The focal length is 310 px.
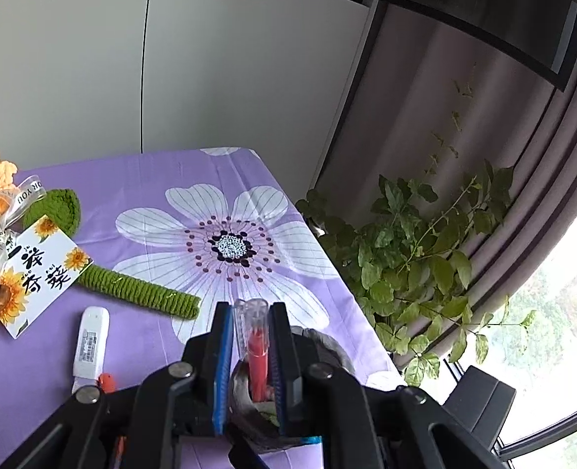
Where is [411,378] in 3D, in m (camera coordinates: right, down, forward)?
(0.221, 0.248, 0.459)

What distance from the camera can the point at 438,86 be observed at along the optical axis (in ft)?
1.923

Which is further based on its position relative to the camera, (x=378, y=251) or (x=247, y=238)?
(x=378, y=251)

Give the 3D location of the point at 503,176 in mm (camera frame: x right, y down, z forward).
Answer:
(451, -119, 509)

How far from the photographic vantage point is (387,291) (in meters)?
0.510

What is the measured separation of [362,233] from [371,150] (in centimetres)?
35.9

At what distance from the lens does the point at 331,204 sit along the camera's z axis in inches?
39.97

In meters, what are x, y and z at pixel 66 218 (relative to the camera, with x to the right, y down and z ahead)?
(-0.249, -0.018, 0.277)

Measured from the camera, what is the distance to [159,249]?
30.4cm

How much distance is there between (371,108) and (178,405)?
0.855 meters

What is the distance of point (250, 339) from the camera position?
0.377ft

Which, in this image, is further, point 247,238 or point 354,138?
point 354,138

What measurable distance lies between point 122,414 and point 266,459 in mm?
182

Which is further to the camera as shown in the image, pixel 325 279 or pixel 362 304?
pixel 362 304

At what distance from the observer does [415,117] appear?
668 mm

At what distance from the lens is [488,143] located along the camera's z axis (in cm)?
53.1

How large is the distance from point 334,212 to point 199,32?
69.5 cm

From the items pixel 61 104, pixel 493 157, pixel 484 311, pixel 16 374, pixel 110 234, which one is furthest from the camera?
pixel 484 311

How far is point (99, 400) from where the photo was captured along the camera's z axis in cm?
5.8

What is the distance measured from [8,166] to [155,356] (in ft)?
0.966

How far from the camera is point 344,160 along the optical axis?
0.915 metres

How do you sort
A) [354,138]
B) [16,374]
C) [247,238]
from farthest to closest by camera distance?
1. [354,138]
2. [247,238]
3. [16,374]

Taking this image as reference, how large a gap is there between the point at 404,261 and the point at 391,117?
39.5 centimetres
